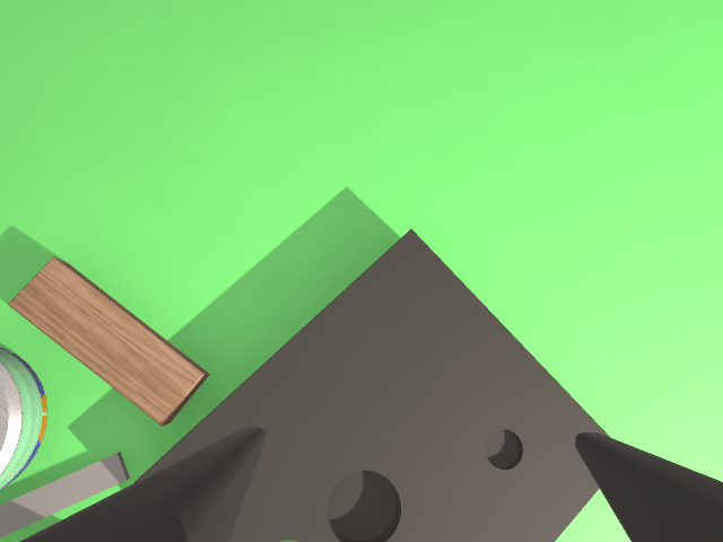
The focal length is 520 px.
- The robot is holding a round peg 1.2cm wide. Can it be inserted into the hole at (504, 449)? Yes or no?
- Yes.
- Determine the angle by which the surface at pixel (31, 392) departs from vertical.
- 0 degrees.
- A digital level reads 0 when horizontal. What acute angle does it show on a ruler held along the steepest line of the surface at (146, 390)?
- 0 degrees.
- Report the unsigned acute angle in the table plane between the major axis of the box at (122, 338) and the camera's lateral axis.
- 37 degrees.
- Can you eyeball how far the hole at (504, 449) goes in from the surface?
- 0.7cm.
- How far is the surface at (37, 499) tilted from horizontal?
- 0 degrees.
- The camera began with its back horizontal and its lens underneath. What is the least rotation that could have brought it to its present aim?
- 12 degrees.
